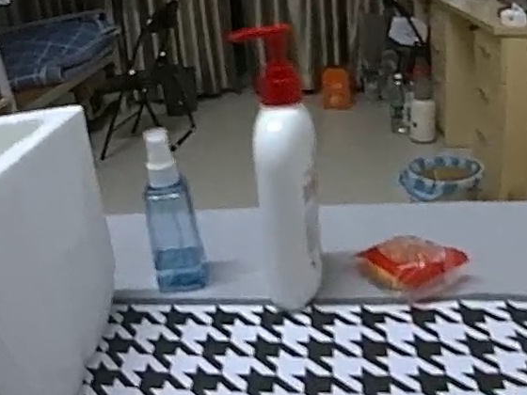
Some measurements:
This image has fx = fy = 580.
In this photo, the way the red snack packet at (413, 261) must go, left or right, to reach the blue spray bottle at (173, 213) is left.
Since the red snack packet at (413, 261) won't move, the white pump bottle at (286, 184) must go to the right in the image to meet it.
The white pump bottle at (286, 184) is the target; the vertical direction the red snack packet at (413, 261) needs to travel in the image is up.
